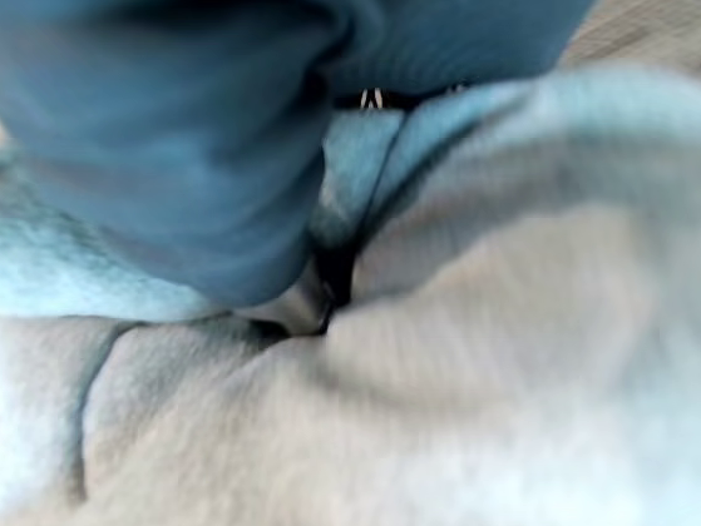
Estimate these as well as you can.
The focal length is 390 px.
**Question:** Give me the direct distance from the surface at <458, 312> to the surface at <685, 197>. Use meters. A rough figure will do. Digits only.
**Answer:** 0.04

**Question:** Length of the straight line joining the surface at <317, 214> and the surface at <574, 274>? Use meters. A rough figure will do. Digits only.
**Answer:** 0.05

**Question:** Given the surface at <458, 312> and the surface at <173, 4>, return the one closer to the camera.
**Answer:** surface at <173, 4>

